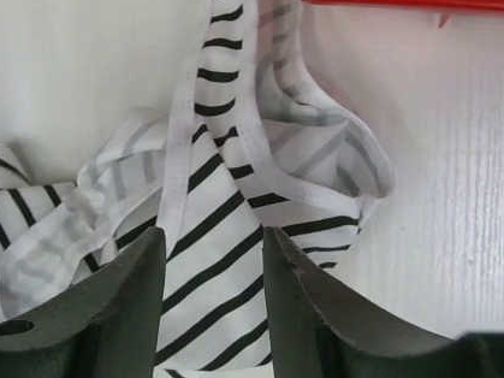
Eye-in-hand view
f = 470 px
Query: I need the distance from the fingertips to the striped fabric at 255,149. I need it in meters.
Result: approx. 0.072 m
